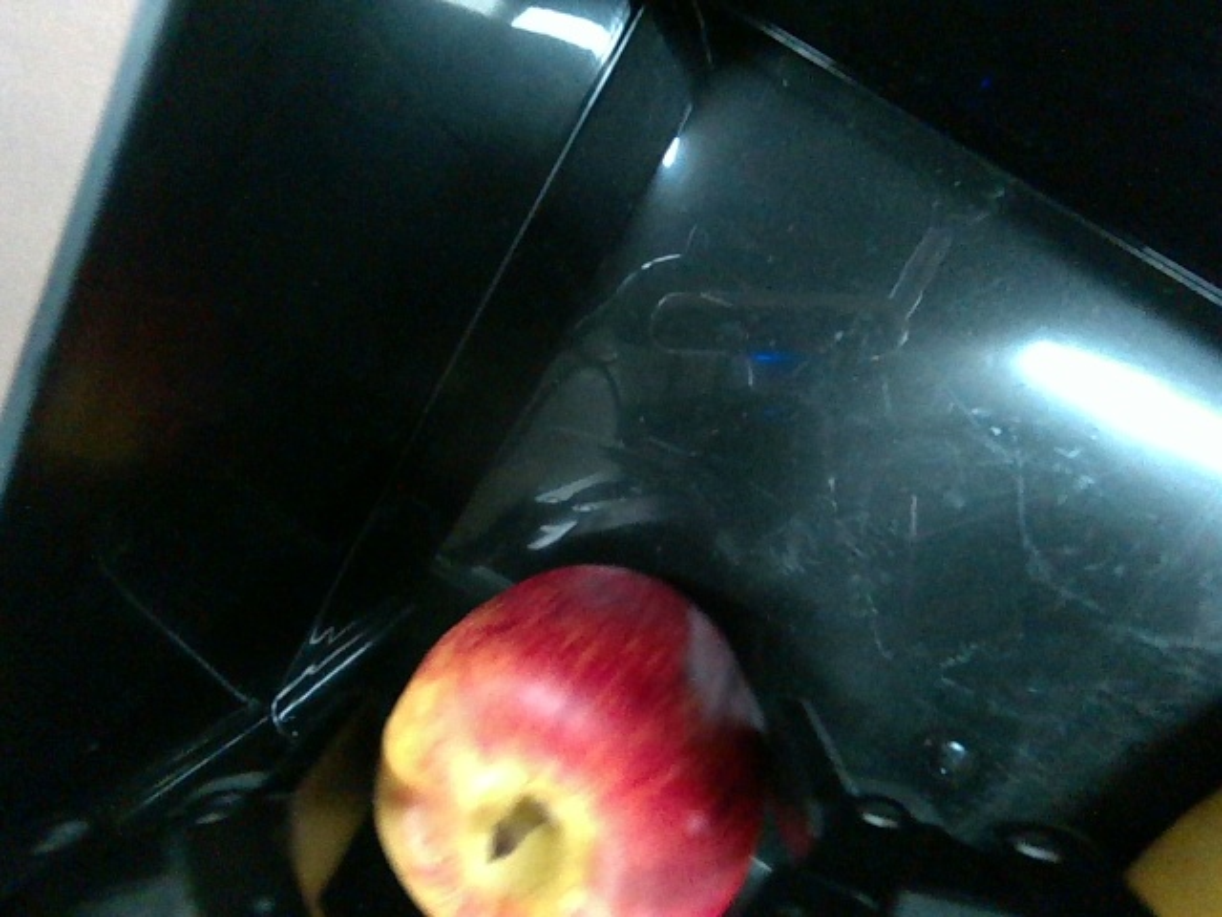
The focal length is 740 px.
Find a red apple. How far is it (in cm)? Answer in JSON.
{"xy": [573, 746], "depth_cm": 12.0}
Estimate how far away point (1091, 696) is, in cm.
15.9
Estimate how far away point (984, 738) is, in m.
0.166
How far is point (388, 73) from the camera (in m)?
0.101
